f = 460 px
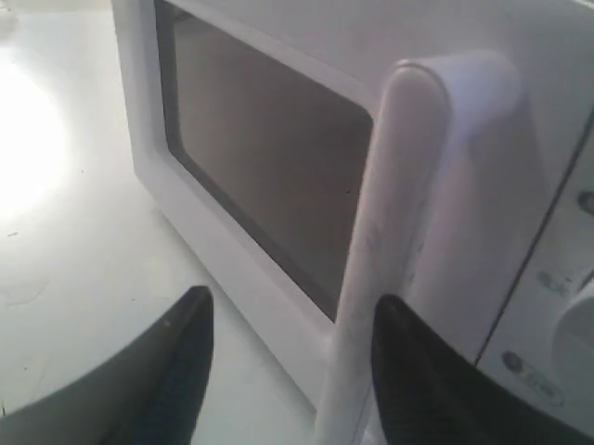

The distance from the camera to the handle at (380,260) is 126 mm.
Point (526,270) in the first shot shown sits 115 mm from the camera.
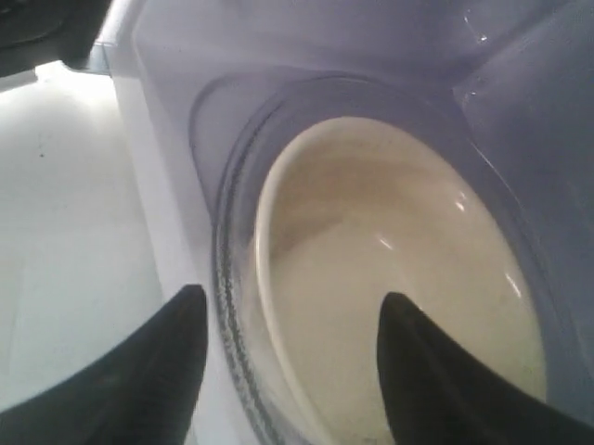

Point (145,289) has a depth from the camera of 197 mm.
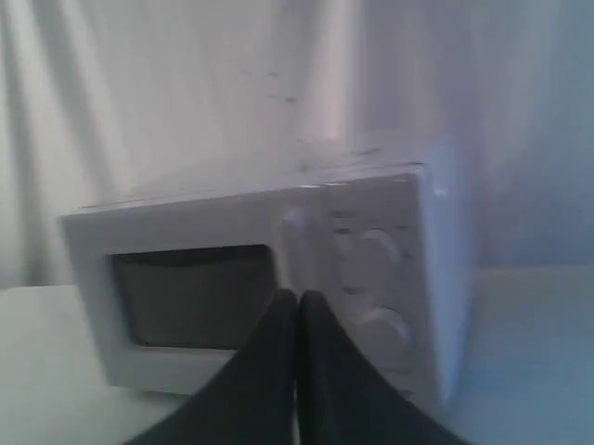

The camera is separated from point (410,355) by 399 mm.
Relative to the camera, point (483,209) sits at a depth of 734 mm.
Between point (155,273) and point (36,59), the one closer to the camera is point (155,273).
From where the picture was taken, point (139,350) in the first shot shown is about 83 mm away.
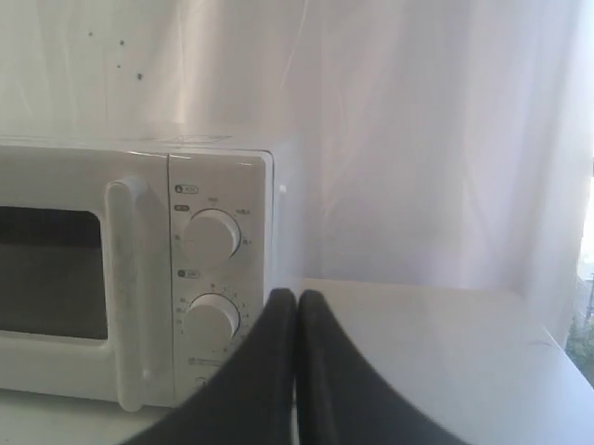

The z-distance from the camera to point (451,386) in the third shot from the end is 77 mm.
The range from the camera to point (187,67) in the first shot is 315 mm.
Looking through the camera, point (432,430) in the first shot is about 77 mm away.
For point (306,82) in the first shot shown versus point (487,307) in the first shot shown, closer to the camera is point (487,307) in the first shot shown.
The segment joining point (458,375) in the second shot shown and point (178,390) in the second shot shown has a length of 54 mm.
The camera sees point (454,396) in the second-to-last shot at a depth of 453 mm.
